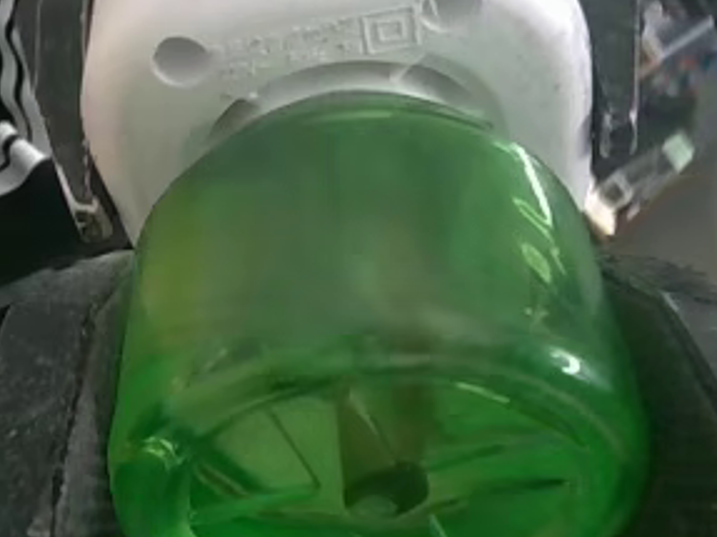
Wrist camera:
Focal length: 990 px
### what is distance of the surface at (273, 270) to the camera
Around 7.4 centimetres.

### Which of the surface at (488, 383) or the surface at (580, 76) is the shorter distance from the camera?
The surface at (488, 383).

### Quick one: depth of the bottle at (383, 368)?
Around 6.9 centimetres.

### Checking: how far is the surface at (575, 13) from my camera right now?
Around 10.5 centimetres.

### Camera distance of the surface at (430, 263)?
Around 7.4 centimetres.

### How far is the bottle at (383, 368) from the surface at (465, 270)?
Around 1.0 centimetres.

